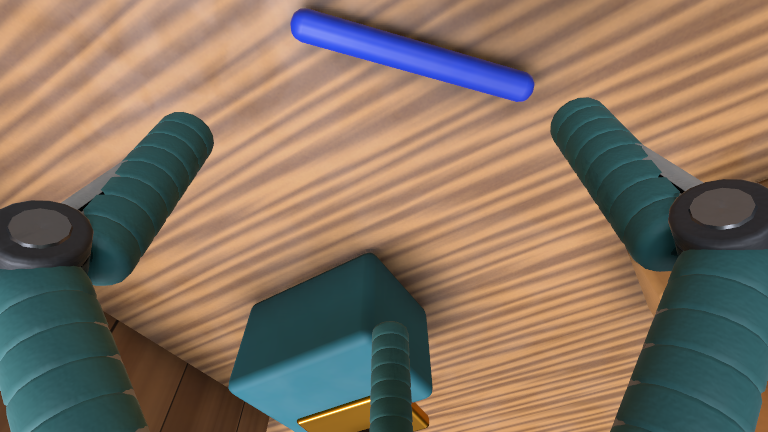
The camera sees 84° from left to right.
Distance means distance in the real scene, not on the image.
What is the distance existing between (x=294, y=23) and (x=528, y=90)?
0.464 ft

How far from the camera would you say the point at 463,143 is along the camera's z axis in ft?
0.986

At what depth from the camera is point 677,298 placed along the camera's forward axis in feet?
0.201

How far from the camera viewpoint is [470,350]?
0.457m

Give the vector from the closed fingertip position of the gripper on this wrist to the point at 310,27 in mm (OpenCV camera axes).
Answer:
(-41, -103, 106)

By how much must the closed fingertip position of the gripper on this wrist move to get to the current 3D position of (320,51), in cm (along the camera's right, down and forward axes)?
(-3.9, -9.9, 13.1)

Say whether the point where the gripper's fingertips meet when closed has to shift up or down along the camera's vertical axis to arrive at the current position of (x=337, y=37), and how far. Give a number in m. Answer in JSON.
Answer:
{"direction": "up", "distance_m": 0.098}

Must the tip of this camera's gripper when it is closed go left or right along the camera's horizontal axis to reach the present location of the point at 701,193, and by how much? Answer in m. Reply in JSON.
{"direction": "right", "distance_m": 0.050}

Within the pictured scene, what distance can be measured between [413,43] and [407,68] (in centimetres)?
1.4

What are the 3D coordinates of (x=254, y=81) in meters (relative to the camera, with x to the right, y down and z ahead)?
(-0.083, -0.086, 0.273)

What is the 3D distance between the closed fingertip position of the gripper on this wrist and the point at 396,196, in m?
0.200

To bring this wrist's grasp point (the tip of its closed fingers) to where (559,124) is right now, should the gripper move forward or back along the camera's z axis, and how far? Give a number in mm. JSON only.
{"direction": "back", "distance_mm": 26}

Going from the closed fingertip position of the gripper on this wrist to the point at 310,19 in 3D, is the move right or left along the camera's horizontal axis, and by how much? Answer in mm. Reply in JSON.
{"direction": "left", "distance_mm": 40}

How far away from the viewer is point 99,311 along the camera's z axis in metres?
0.067

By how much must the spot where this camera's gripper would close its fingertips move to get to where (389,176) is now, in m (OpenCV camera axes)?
(0.004, -0.028, 0.188)

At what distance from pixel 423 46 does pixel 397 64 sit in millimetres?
18

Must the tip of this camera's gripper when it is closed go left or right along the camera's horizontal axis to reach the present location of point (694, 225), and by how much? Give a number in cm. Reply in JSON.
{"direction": "right", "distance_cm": 4.7}

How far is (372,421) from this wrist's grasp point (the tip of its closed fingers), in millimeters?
67

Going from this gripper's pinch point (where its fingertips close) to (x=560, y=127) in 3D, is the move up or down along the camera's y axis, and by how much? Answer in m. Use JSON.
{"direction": "up", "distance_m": 0.020}

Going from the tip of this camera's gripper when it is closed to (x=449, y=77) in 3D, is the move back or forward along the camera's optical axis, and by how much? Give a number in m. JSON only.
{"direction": "forward", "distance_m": 0.123}
